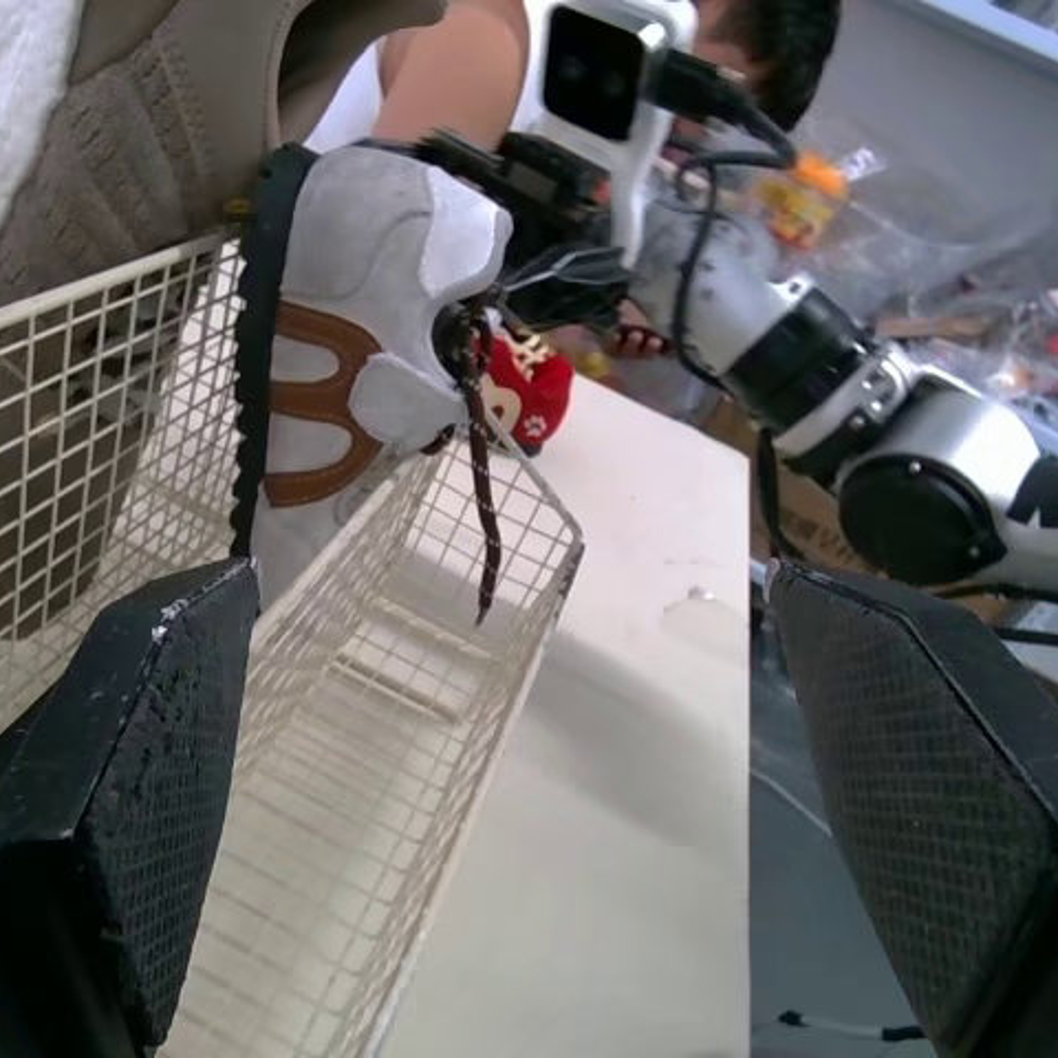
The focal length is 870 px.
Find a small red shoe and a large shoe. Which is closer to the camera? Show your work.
Small red shoe: pixel (530, 375), depth ≈ 59.8 cm
Large shoe: pixel (369, 241), depth ≈ 22.0 cm
Comparison: 22.0 < 59.8
Answer: large shoe
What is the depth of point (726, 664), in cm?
51.0
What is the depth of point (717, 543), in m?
0.623
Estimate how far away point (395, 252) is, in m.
0.220
